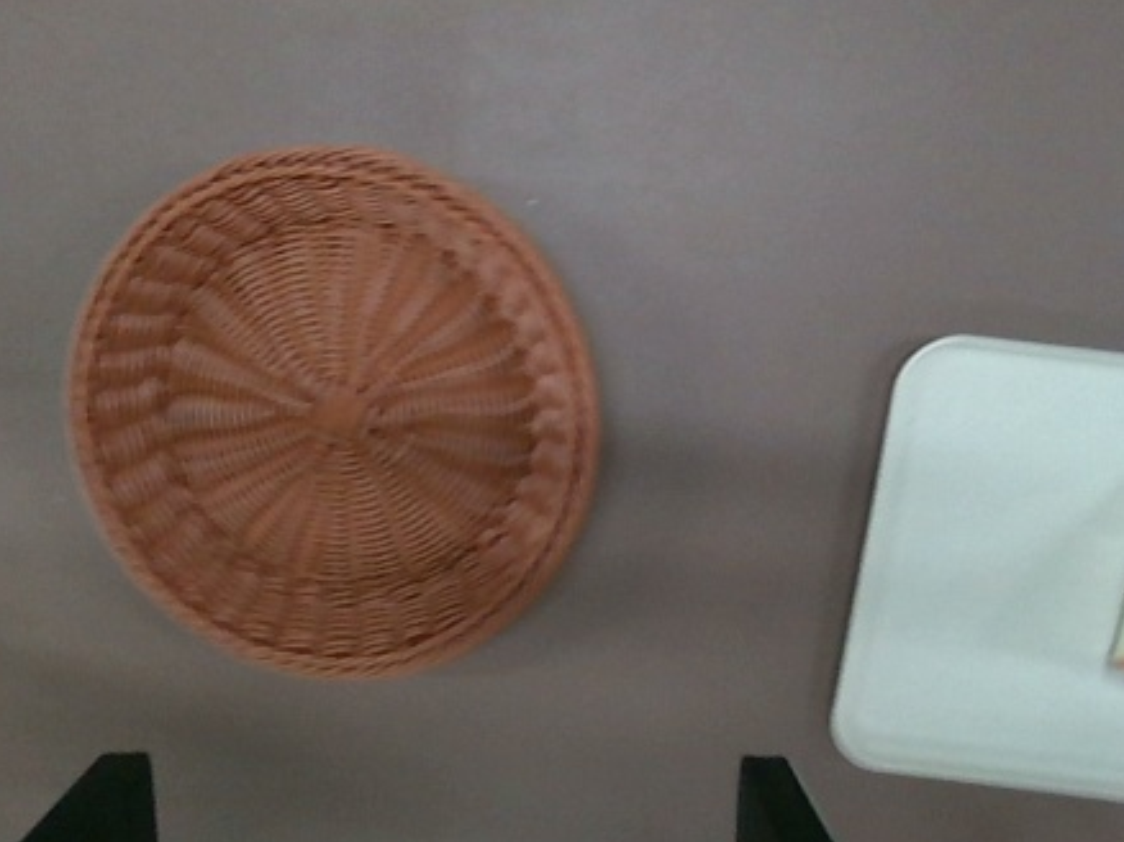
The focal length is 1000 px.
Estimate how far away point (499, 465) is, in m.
0.580
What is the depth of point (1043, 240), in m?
0.548
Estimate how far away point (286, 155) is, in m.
0.510
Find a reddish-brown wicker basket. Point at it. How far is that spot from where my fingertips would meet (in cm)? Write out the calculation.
Where the fingertips would meet: pixel (454, 771), depth ≈ 16.3 cm
Reddish-brown wicker basket: pixel (334, 414), depth ≈ 58.3 cm
Forward = object depth − fingertip depth = 58.3 − 16.3 = 42.0 cm
Right of the fingertips ≈ -10.1 cm
Down from the fingertips ≈ -7.5 cm
Straight-line distance = √(forward² + right² + down²) = √(42.0² + (-10.1)² + (-7.5)²) = 43.8 cm
